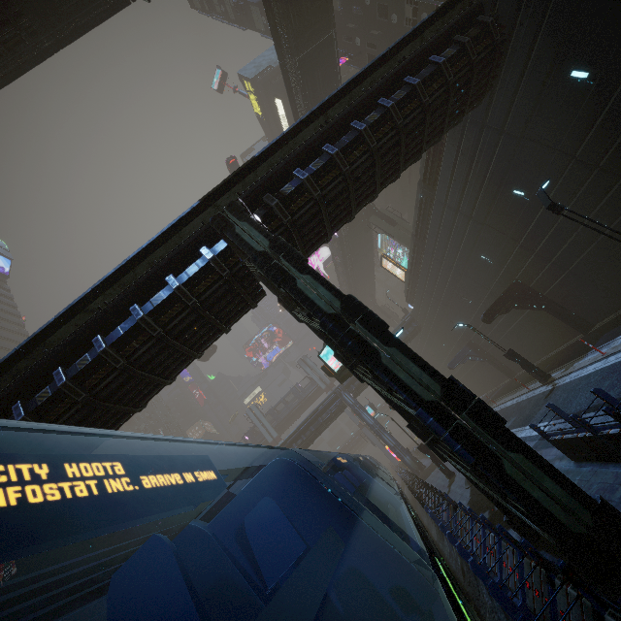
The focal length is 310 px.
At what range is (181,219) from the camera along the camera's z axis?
9.54 meters

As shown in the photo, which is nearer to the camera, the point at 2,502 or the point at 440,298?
the point at 2,502

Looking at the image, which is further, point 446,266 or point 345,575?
point 446,266

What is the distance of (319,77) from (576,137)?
810 inches

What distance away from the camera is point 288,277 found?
8.55 meters

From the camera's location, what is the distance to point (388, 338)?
7.27 metres

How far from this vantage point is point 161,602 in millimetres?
1619

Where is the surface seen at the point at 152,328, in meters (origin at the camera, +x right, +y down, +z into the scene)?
(-4.63, 0.53, 9.11)

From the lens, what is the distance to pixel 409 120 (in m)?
11.1

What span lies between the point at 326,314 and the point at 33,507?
277 inches

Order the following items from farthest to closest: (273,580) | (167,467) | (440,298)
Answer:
(440,298)
(273,580)
(167,467)

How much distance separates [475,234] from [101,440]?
2253cm

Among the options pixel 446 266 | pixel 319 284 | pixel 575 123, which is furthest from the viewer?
pixel 446 266

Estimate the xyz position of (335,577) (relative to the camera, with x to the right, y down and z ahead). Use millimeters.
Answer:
(324, 3501, 4066)

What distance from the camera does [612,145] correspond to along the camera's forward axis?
1200 cm

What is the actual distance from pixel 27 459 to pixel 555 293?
24021mm

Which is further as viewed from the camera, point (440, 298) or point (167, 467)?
point (440, 298)

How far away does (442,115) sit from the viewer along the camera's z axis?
12.1 m

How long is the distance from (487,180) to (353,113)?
10360 mm

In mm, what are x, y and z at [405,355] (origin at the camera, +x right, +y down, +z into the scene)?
(2136, 1019, 7012)

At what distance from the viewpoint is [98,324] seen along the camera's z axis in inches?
358

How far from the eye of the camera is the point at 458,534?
10.5 m

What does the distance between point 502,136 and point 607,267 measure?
8.47 metres
